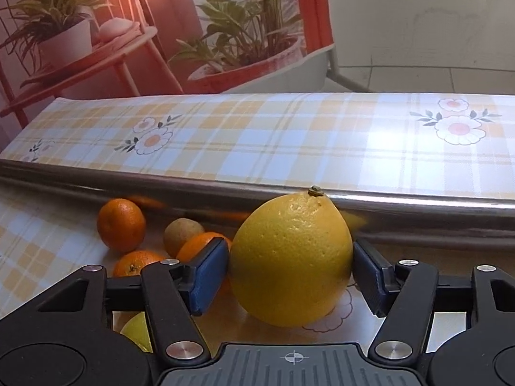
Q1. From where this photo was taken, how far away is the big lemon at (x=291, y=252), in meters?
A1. 0.120 m

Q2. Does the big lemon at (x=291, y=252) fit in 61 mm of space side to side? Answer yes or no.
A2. yes

